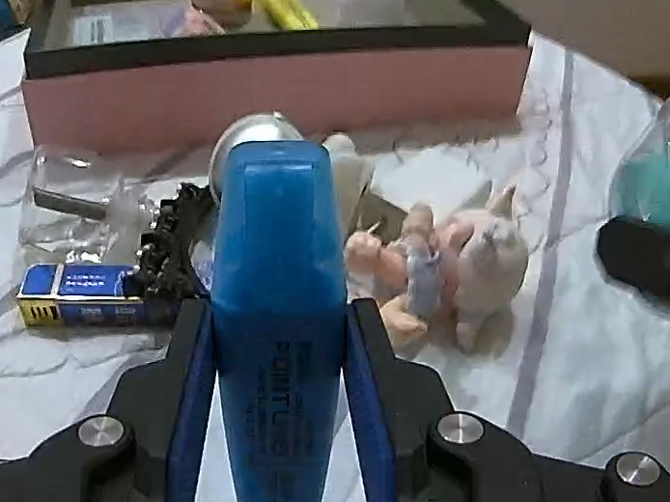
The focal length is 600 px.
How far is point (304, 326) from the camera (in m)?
0.097
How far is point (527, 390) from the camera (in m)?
0.184
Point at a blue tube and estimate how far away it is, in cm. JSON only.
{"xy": [278, 284], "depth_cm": 9.4}
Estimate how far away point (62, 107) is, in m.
0.274
